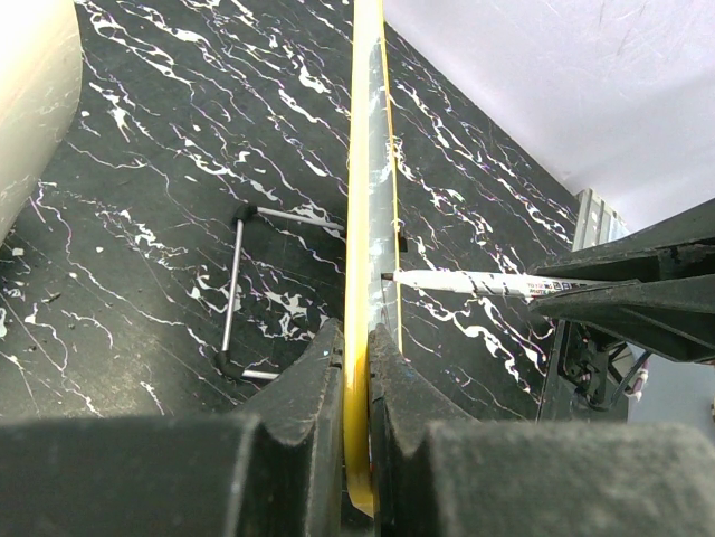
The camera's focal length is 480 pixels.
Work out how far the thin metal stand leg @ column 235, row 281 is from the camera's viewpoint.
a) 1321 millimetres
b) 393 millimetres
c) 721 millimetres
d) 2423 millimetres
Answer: b)
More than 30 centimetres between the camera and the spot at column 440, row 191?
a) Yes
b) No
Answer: a)
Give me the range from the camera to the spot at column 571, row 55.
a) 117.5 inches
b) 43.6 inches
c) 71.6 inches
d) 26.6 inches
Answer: d)
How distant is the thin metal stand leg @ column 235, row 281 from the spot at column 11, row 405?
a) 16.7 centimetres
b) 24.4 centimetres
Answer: a)
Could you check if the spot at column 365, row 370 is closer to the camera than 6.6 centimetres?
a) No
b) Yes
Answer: a)
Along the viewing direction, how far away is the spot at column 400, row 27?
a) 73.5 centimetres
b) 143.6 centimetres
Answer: a)
